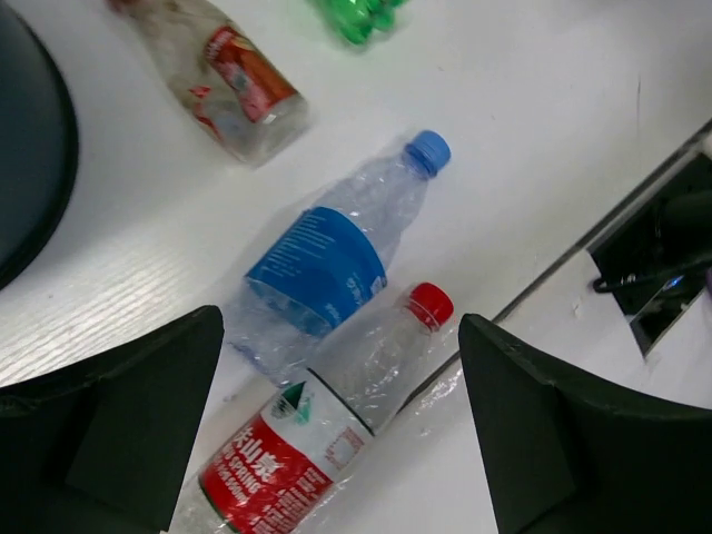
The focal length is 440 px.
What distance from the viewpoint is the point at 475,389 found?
5.04 inches

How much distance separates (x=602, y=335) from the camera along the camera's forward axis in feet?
1.292

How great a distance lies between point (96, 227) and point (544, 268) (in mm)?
348

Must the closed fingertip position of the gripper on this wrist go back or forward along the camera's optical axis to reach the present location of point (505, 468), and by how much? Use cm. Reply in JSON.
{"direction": "back", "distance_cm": 4.7}

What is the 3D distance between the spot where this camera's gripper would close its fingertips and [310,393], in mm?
124

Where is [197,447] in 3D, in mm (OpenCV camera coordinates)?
(-103, 114, 281)

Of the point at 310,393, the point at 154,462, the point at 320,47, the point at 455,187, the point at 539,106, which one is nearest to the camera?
the point at 154,462

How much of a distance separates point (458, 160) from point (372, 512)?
0.280 meters

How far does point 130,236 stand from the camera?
10.95 inches

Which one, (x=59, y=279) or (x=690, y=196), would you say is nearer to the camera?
(x=59, y=279)

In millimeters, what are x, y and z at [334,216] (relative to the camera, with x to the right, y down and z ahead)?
(-14, -34, 276)

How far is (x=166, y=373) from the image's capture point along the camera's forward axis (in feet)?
0.354

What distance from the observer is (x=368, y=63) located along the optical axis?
13.51 inches

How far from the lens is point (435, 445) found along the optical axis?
33.3 centimetres

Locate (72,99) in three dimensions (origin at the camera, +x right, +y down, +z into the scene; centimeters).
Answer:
(-17.9, -10.8, 27.3)

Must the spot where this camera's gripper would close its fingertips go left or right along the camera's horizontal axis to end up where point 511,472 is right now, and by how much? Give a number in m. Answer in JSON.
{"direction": "right", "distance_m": 0.042}

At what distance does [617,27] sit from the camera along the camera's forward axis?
439 millimetres

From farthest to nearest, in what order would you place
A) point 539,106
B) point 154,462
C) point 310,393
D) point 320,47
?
point 539,106 > point 320,47 > point 310,393 > point 154,462

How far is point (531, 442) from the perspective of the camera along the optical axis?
3.45 inches

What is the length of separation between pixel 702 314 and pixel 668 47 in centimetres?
28.5

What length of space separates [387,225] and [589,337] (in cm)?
21.4

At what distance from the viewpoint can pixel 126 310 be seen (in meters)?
0.274

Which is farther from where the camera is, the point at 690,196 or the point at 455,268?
the point at 690,196

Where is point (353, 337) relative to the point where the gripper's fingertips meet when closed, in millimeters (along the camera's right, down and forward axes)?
(4, 30, 155)

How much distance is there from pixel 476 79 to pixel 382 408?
0.286 metres

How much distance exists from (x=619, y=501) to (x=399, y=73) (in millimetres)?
348
